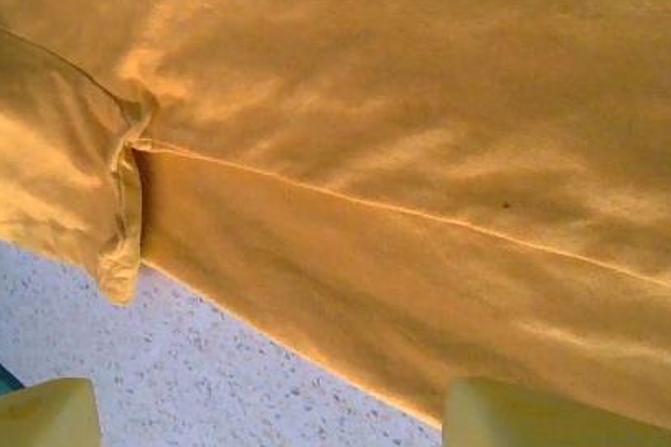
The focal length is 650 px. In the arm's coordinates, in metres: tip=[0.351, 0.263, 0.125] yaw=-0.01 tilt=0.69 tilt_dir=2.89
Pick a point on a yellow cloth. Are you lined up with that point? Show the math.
Yellow cloth: at (419, 37)
Where the gripper would land if lowered straight down: (521, 198)
Error right in the picture ~ -0.031 m
Error up in the picture ~ 0.041 m
Picture right, in the arm's axes = (cos(yaw), sin(yaw)) = (cos(-0.01), sin(-0.01)) = (1.000, -0.010)
Picture up, in the arm's axes = (-sin(yaw), cos(yaw)) = (0.010, 1.000)
Move = error right * picture right + error up * picture up = -0.031 * (1.000, -0.010) + 0.041 * (0.010, 1.000) = (-0.031, 0.041) m
Target = tip + move = (0.351, 0.263) + (-0.031, 0.041) = (0.320, 0.304) m
Length of the move = sqrt((-0.031)**2 + 0.041**2) = 0.051 m
Lined up (within 0.02 m)? 0.051 >= 0.02, so no
